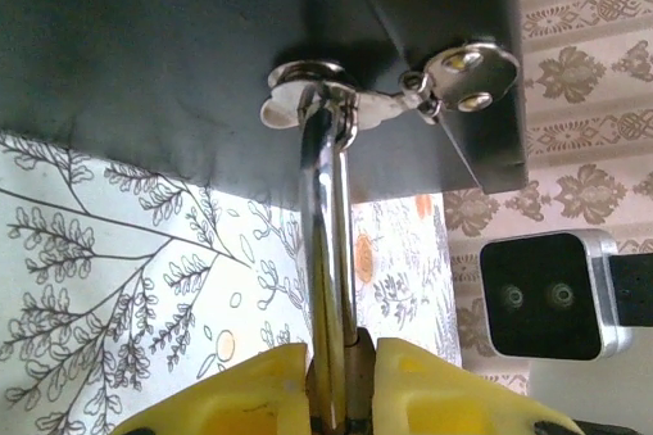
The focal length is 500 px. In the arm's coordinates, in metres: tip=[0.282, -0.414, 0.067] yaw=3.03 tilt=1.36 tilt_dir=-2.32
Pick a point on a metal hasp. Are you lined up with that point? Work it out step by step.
Metal hasp: at (305, 77)
Spot straight below the gripper: (136, 378)
Gap right in the picture ≈ -0.046 m (as if seen from straight overhead; perspective puts the point's pixel right of the landing spot)
Gap up in the picture ≈ 0.031 m
Picture right, in the arm's axes = (cos(yaw), sin(yaw)) = (cos(3.03), sin(3.03)) = (-0.994, 0.111)
Picture up, in the arm's axes = (-sin(yaw), cos(yaw)) = (-0.111, -0.994)
Move = gap right × picture right + gap up × picture up = -0.046 × (-0.994, 0.111) + 0.031 × (-0.111, -0.994) = (0.042, -0.036) m
Goal = tip + move = (0.282, -0.414) + (0.042, -0.036) = (0.324, -0.450) m
Length of the move = √(0.042² + (-0.036)²) = 0.055 m
Lined up (within 0.02 m)? 0.055 ≥ 0.02, so no
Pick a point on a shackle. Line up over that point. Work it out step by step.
Shackle: at (329, 249)
Spot straight below the gripper: (136, 378)
Gap right in the picture ≈ -0.036 m (as if seen from straight overhead; perspective puts the point's pixel right of the landing spot)
Gap up in the picture ≈ 0.010 m
Picture right, in the arm's axes = (cos(yaw), sin(yaw)) = (cos(3.03), sin(3.03)) = (-0.994, 0.111)
Picture up, in the arm's axes = (-sin(yaw), cos(yaw)) = (-0.111, -0.994)
Move = gap right × picture right + gap up × picture up = -0.036 × (-0.994, 0.111) + 0.010 × (-0.111, -0.994) = (0.035, -0.014) m
Goal = tip + move = (0.282, -0.414) + (0.035, -0.014) = (0.317, -0.428) m
Length of the move = √(0.035² + (-0.014)²) = 0.038 m
Lined up before moving (within 0.02 m)? 0.038 ≥ 0.02, so no
